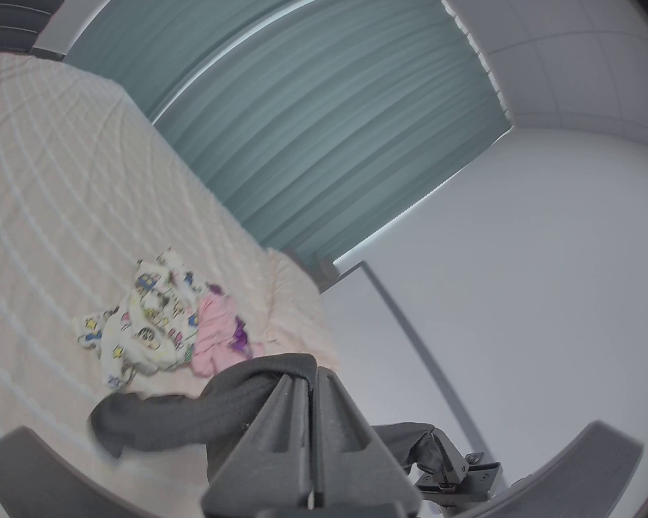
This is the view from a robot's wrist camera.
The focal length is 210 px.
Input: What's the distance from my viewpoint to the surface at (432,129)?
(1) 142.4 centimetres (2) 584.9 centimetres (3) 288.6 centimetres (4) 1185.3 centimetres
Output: 1
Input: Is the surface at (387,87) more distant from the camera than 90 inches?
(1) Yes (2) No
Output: 2
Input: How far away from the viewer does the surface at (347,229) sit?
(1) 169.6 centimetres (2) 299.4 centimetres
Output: 1
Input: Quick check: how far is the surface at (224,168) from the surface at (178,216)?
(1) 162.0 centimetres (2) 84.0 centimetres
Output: 2
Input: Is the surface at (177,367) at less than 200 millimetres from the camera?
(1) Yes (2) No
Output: 2
